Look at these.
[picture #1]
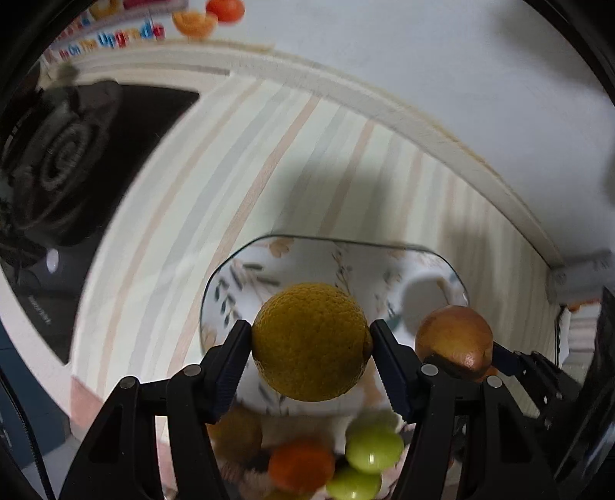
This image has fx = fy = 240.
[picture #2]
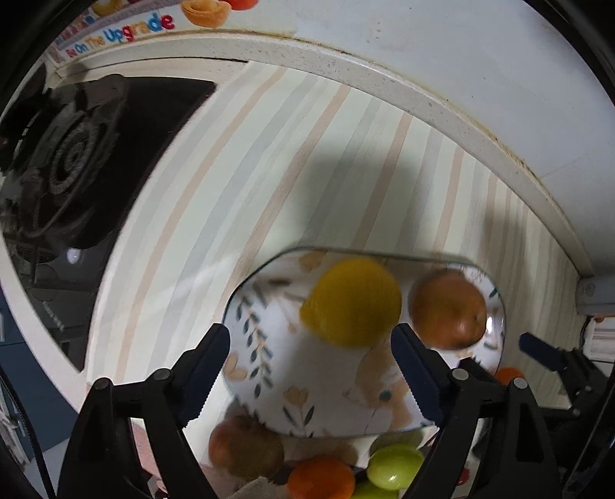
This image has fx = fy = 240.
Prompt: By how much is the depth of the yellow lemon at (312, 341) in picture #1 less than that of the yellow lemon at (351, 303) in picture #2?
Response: 1.6 inches

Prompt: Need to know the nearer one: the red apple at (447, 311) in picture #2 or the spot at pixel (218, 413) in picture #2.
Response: the red apple at (447, 311) in picture #2

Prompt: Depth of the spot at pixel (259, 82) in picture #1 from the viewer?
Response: approx. 10.2 inches

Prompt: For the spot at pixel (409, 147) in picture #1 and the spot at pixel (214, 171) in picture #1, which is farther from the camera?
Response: the spot at pixel (409, 147) in picture #1

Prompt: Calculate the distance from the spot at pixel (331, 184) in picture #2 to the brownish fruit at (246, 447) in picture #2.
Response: approx. 9.3 inches

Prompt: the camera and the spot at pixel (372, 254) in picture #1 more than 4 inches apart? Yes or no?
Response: yes

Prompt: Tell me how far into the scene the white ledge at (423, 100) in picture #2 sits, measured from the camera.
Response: approx. 7.9 inches

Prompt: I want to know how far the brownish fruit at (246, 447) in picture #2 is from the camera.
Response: approx. 5.2 inches

